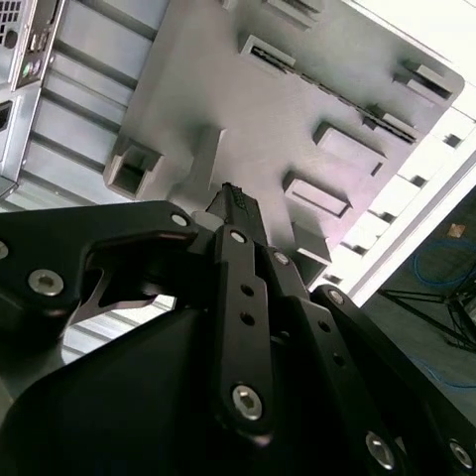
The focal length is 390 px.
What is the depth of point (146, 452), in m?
0.057
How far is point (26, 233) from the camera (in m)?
0.085
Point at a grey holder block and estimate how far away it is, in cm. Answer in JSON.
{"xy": [132, 169], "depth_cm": 32.6}
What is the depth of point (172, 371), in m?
0.073
